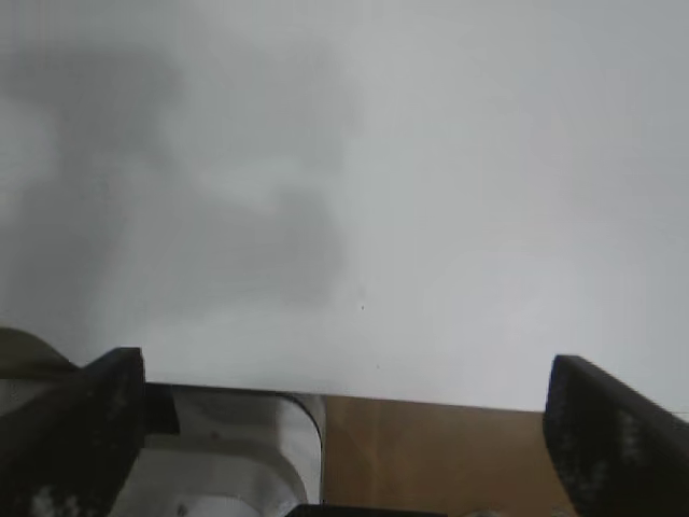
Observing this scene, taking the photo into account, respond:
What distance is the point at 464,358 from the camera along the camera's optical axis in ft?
0.99

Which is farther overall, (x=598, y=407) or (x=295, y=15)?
(x=295, y=15)

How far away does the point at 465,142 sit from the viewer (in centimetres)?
28.1

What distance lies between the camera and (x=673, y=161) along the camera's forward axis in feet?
0.92

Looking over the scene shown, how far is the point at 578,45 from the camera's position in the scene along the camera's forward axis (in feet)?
0.89

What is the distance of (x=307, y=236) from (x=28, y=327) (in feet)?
0.53

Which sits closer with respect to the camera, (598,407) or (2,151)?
(598,407)

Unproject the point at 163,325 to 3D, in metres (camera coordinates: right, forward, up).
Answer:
(-0.101, 0.304, -0.043)

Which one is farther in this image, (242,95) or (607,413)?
(242,95)

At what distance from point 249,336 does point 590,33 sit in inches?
9.14

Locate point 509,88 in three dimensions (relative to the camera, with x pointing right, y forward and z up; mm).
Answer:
(80, 276, 78)

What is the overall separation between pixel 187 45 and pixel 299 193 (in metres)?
0.09

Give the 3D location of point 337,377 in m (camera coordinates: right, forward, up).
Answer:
(-0.006, 0.306, -0.073)

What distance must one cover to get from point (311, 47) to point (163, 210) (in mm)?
114

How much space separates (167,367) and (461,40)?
23.2 centimetres

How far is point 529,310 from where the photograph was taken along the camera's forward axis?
29.7 cm

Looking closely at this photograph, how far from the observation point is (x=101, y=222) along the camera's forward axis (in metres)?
0.29

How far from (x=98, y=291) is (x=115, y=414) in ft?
0.71

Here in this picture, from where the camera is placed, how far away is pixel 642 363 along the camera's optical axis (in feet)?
0.99

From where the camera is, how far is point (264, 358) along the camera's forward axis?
30.5cm

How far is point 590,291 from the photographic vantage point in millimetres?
294
